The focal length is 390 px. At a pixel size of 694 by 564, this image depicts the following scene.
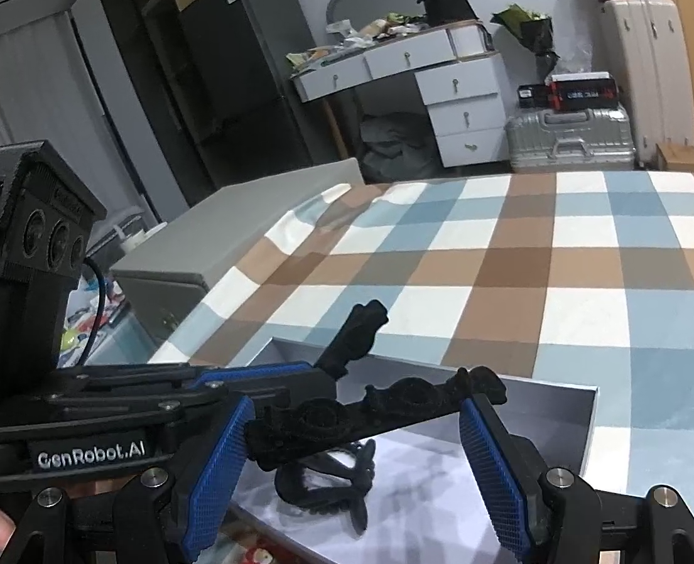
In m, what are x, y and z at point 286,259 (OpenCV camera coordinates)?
(-0.078, -0.029, 0.491)

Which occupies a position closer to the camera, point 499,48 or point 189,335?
point 189,335

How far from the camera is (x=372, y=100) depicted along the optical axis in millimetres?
2076

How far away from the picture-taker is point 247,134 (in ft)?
6.705

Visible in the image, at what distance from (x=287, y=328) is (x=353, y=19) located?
6.693 feet

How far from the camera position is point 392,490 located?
0.181 m

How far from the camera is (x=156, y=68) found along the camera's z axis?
2.119 m

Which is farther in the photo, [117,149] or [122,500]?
[117,149]

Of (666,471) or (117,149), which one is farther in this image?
(117,149)

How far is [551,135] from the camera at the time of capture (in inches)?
45.25

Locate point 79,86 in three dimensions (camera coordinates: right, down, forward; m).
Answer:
(-2.249, -1.662, 2.364)

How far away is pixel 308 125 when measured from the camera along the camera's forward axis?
1933mm

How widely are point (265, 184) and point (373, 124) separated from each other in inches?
54.46

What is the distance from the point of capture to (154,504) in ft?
0.203

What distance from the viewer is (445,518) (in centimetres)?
15.8

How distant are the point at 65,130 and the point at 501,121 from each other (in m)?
3.178

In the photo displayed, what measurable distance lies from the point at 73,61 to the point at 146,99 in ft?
3.201

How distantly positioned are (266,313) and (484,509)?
293 millimetres

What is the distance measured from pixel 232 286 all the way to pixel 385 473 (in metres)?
0.313

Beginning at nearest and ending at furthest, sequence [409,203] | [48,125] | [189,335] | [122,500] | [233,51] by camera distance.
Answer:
[122,500] < [189,335] < [409,203] < [233,51] < [48,125]

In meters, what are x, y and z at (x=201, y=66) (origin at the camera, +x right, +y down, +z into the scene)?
(-0.841, -1.245, 1.874)

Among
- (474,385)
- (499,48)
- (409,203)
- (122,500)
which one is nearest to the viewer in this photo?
(122,500)

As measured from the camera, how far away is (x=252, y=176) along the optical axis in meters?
2.225
